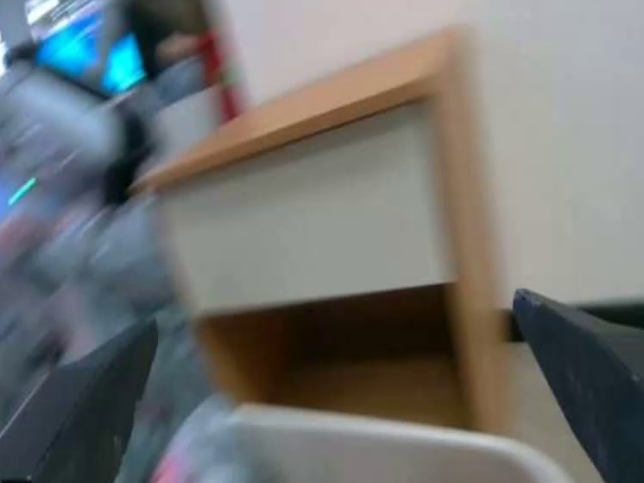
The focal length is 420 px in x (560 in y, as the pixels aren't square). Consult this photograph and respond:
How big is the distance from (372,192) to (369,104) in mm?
75

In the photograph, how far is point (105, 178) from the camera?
58.80 inches

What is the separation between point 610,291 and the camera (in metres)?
0.77

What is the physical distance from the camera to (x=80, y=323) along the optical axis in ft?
2.58

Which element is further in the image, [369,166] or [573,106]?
[573,106]

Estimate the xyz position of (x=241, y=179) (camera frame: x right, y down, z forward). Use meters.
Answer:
(-0.097, -0.056, 0.507)

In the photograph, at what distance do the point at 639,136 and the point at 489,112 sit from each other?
8.62 inches

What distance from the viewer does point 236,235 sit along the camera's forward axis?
54.3 cm

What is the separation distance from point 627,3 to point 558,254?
0.31 meters

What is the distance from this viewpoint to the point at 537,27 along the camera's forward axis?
66.5 centimetres

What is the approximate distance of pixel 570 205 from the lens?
74.0 centimetres

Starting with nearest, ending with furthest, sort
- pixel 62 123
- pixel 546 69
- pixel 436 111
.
pixel 436 111 → pixel 546 69 → pixel 62 123

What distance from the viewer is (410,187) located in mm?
449

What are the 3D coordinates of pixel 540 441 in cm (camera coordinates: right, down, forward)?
(33.3, 22.8, 64.1)

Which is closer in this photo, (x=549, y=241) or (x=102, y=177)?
(x=549, y=241)

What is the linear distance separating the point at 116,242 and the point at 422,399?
0.78 metres

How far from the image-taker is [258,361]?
753 millimetres

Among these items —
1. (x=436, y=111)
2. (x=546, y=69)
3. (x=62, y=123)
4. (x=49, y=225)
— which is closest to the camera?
(x=436, y=111)

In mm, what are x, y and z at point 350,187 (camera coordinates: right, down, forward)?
(31, -44, 470)

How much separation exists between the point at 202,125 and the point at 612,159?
0.97 meters

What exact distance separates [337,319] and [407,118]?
536 mm

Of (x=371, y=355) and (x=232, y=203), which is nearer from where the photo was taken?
(x=232, y=203)

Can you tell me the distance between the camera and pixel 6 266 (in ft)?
2.99
